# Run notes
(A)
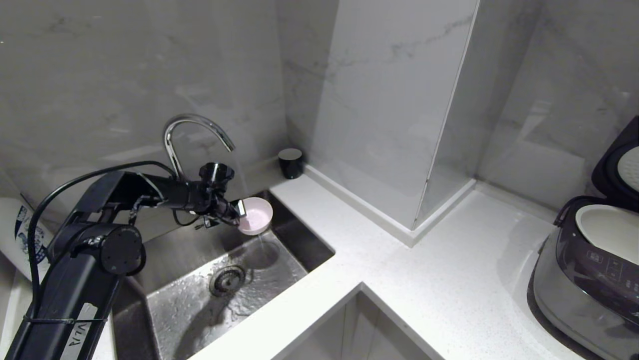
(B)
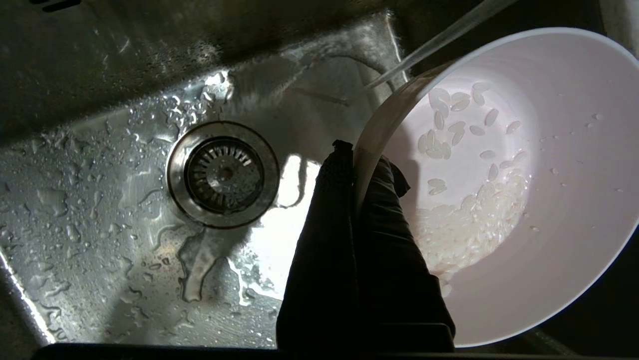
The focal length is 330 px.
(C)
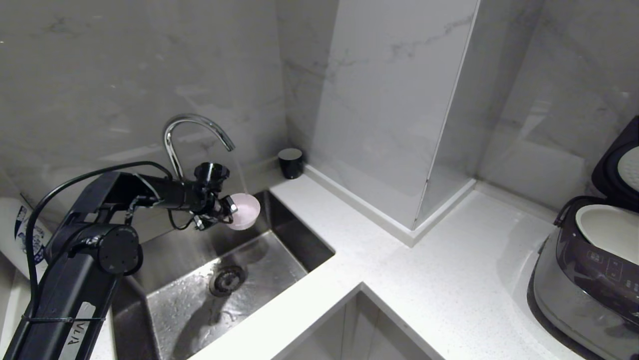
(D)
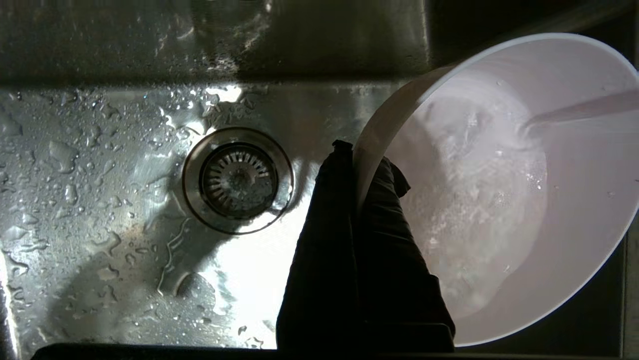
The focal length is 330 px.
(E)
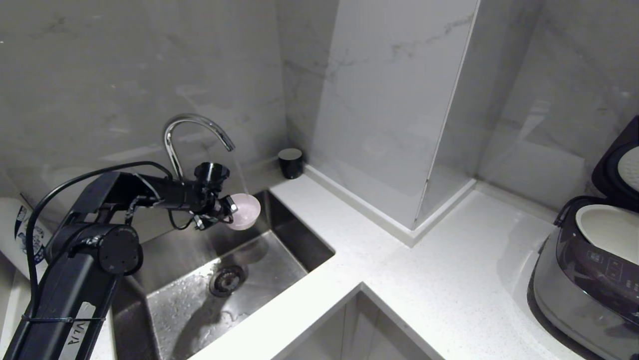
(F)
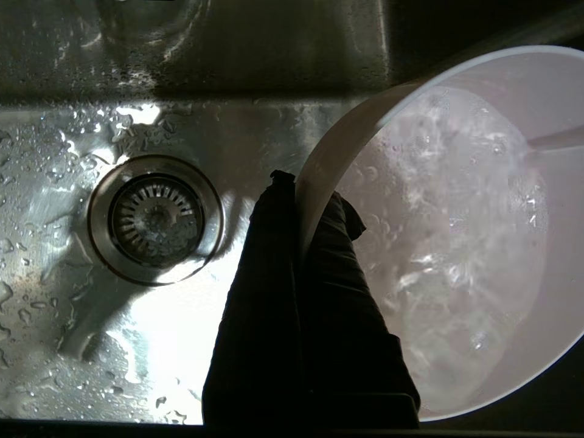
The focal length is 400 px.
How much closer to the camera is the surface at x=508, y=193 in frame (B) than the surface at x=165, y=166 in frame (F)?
156 mm
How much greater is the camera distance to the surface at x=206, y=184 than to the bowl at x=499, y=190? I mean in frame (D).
170 mm
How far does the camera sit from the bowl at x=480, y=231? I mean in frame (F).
173 mm
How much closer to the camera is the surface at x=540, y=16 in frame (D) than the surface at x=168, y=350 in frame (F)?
134 mm
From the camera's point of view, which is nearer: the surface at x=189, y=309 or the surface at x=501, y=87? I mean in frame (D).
the surface at x=501, y=87
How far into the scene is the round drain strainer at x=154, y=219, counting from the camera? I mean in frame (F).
336 mm
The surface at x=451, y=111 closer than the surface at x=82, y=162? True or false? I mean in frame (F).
true
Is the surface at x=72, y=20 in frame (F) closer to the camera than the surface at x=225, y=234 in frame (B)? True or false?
true
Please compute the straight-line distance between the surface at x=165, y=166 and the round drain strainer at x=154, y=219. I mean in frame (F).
47 mm
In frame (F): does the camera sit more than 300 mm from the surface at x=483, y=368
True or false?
false
